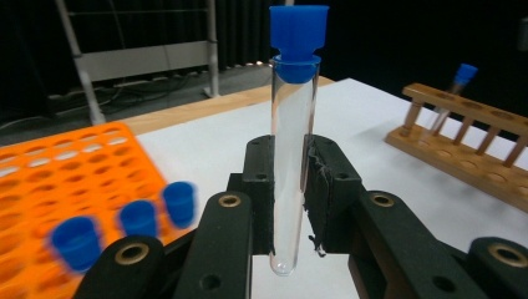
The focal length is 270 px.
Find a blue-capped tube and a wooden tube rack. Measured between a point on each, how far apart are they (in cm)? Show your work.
Blue-capped tube: pixel (298, 21), depth ≈ 6.1 cm
Wooden tube rack: pixel (490, 173), depth ≈ 32.8 cm
Difference across the image ≈ 27.4 cm
Depth difference = 32.8 − 6.1 = 26.7 cm
Total distance = √(difference across the image² + depth difference²) = √(27.4² + 26.7²) = 38.3 cm
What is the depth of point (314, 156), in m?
0.090
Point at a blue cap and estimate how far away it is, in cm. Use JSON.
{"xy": [466, 71], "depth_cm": 30.5}
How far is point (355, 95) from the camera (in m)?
0.538
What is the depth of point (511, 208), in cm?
29.9
